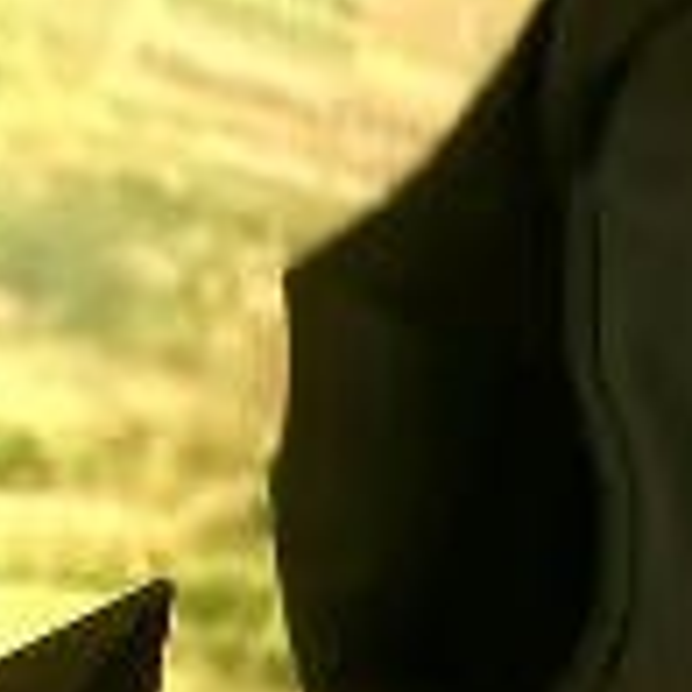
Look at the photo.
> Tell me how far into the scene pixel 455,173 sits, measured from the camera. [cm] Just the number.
25.3
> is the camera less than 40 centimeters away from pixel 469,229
yes
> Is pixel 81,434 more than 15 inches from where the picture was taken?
no
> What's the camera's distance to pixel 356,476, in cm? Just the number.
24.6
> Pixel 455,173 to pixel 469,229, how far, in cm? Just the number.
0.9
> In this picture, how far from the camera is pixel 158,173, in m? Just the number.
0.228
